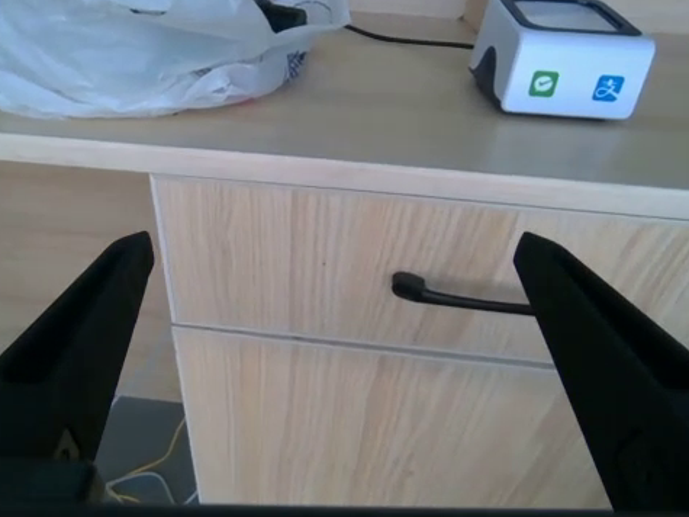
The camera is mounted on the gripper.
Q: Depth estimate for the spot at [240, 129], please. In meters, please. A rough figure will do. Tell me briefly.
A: The estimated depth of the spot at [240, 129] from the camera is 0.30 meters.
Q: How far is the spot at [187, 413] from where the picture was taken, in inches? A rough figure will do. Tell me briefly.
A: Measured from the camera, the spot at [187, 413] is 17 inches away.
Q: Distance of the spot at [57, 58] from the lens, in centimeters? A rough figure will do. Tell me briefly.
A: Relative to the camera, the spot at [57, 58] sits at a depth of 26 centimeters.
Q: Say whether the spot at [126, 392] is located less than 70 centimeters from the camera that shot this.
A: No.
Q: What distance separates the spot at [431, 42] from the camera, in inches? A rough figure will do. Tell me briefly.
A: The spot at [431, 42] is at a depth of 19 inches.
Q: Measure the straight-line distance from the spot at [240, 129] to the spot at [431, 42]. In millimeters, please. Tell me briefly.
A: As the crow flies, the spot at [240, 129] to the spot at [431, 42] is 273 millimeters.
